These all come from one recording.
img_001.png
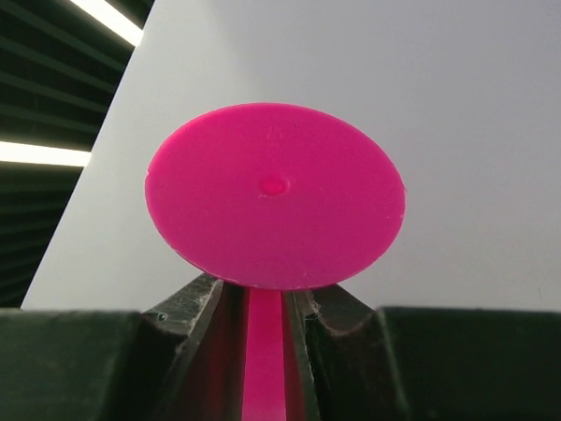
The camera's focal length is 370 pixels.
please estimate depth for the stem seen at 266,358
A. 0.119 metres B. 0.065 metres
A
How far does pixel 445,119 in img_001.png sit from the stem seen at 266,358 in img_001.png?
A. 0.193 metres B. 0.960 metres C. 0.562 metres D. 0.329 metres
C
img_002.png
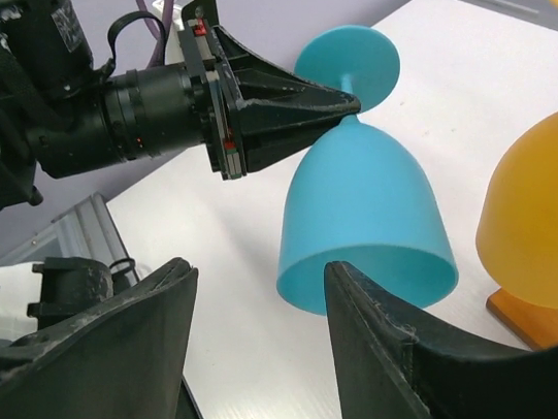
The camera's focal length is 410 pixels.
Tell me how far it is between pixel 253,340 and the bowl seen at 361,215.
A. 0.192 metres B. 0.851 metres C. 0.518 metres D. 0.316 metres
D
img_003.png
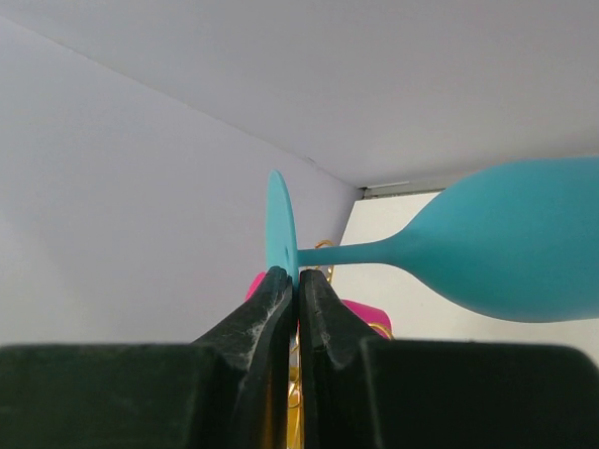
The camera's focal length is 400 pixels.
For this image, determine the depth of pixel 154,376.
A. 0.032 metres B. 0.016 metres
A
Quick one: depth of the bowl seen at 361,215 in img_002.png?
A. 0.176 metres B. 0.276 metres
A
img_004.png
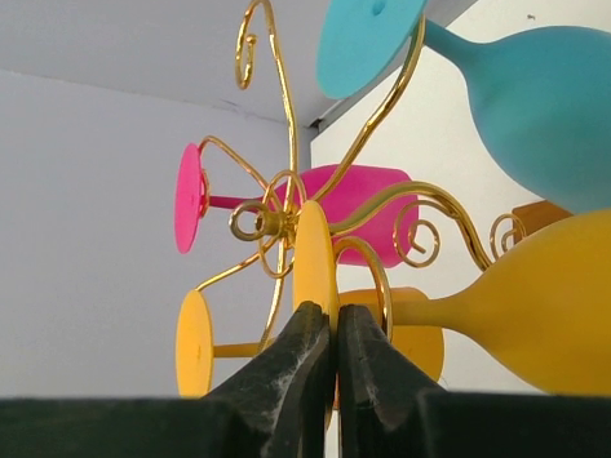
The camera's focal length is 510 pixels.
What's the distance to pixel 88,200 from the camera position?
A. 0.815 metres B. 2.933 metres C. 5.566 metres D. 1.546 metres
A
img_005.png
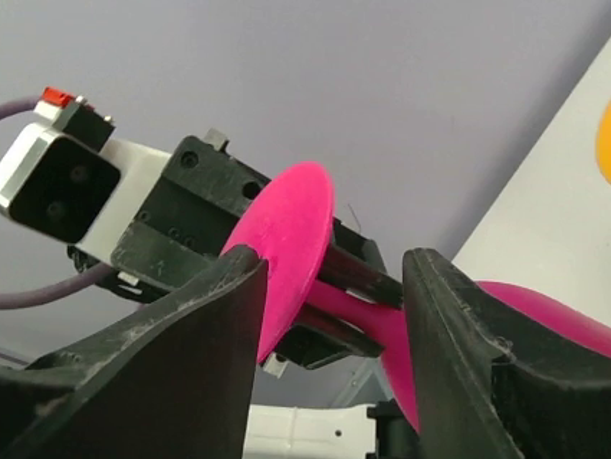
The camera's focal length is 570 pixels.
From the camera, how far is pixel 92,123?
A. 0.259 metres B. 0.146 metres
A
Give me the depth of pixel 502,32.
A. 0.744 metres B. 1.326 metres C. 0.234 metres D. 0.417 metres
A
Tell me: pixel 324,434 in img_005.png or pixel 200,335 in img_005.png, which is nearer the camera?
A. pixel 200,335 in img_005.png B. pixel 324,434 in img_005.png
A
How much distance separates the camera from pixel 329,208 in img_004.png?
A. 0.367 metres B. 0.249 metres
A
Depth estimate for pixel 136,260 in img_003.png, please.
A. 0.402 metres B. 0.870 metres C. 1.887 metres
B
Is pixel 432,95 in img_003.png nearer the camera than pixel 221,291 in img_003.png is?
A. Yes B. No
A
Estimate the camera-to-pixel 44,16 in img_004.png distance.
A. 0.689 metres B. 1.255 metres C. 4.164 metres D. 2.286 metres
A
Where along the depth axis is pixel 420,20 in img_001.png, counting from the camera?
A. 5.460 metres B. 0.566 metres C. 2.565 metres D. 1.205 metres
B
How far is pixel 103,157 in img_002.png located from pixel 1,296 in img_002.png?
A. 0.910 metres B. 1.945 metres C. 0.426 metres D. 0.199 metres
D
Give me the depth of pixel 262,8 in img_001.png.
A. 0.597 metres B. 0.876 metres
A
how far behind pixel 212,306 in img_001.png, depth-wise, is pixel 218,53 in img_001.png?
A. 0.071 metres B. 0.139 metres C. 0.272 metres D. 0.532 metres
D
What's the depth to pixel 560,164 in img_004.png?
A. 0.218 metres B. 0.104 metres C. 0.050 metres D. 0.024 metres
A
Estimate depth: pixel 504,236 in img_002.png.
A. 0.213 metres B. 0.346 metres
A
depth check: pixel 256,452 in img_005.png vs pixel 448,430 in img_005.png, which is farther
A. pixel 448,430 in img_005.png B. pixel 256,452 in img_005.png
B
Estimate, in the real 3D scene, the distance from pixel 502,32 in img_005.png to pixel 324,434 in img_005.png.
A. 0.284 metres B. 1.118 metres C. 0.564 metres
C
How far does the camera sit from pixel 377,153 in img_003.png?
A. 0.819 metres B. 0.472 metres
A
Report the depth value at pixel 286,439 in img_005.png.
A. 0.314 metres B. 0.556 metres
B
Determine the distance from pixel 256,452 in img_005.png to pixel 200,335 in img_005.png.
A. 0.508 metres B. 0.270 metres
A
